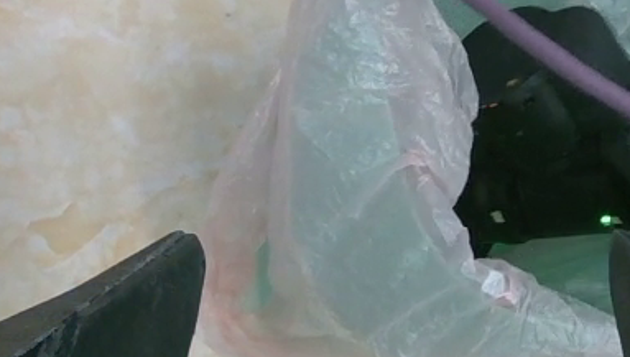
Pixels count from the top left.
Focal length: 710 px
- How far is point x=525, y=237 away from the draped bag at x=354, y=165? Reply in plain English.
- In the real scene, point x=525, y=237 and the draped bag at x=354, y=165 are separated by 13.1 centimeters, point to point.
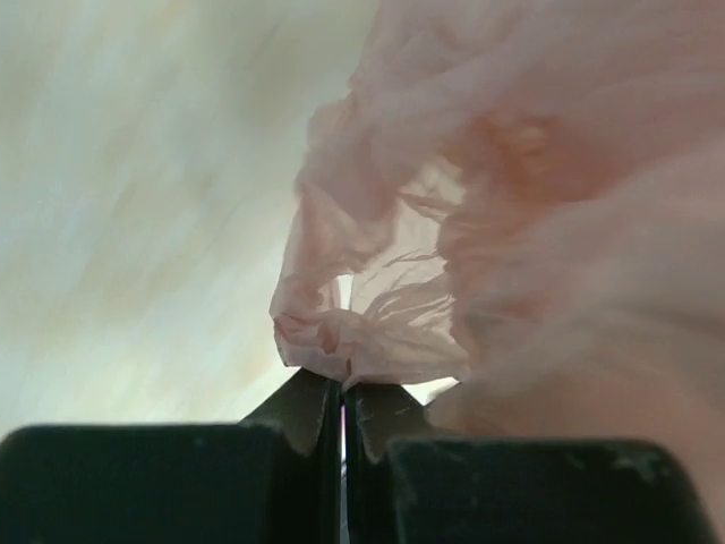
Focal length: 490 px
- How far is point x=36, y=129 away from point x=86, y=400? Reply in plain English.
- In the real scene, point x=36, y=129 and point x=86, y=400 are separated by 11.3 centimeters, point to point.
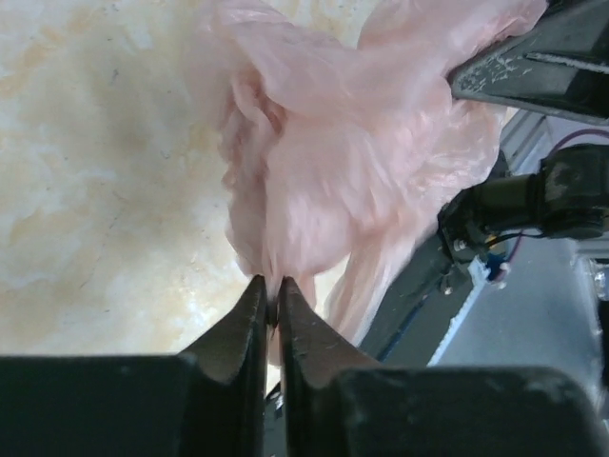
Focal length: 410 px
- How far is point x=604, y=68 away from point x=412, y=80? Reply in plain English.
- In the real scene, point x=604, y=68 and point x=412, y=80 are separated by 9.2 centimeters, point to point.
